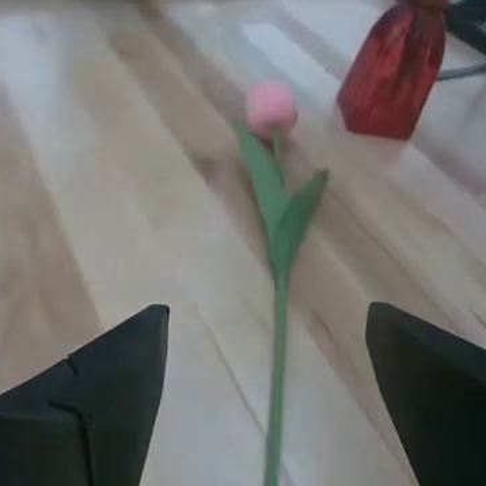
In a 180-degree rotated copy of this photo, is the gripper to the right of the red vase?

Yes

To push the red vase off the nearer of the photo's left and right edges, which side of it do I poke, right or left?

Left

